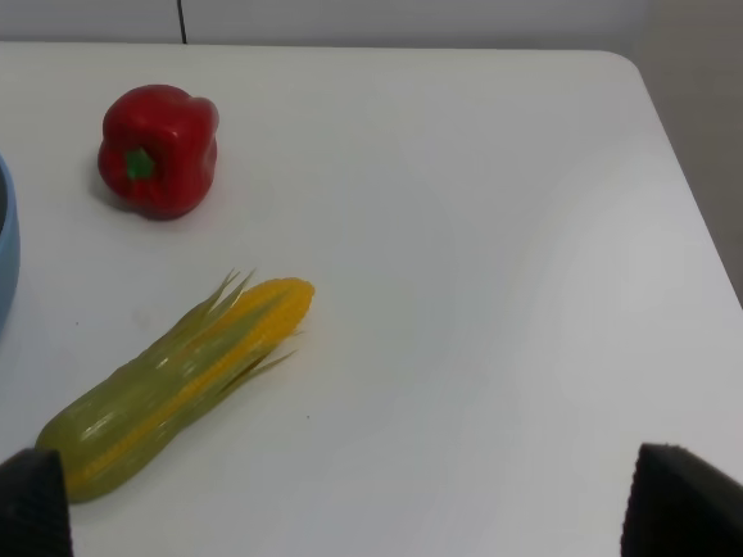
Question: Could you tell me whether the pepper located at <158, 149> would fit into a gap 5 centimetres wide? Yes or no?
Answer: no

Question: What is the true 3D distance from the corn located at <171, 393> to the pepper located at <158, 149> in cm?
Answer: 17

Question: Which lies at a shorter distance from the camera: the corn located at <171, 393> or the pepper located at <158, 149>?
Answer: corn

